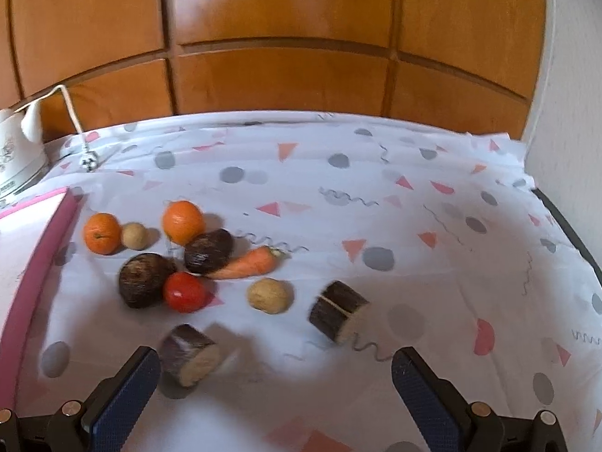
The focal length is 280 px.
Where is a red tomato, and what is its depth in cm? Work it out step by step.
Location: (185, 293)
Endpoints: (185, 272), (185, 312)
Apparent size = 312 - 272 = 40 px
Actual size ≈ 2.9 cm
Distance from the camera = focal length × actual size / apparent size = 280 × 2.9 / 40 = 20.3 cm
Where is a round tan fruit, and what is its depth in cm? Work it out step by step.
Location: (269, 295)
Endpoints: (267, 313), (273, 279)
Apparent size = √((273 - 267)² + (313 - 279)²) = 35 px
Actual size ≈ 2.4 cm
Distance from the camera = focal length × actual size / apparent size = 280 × 2.4 / 35 = 19.2 cm
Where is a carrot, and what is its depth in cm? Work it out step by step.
Location: (246, 264)
Endpoints: (208, 277), (279, 255)
Apparent size = √((279 - 208)² + (277 - 255)²) = 74 px
Actual size ≈ 5.9 cm
Distance from the camera = focal length × actual size / apparent size = 280 × 5.9 / 74 = 22.3 cm
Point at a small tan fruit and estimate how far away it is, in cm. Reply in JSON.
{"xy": [133, 235], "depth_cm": 23.4}
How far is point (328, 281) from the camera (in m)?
0.22
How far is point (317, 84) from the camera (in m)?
0.42
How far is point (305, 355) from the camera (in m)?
0.18
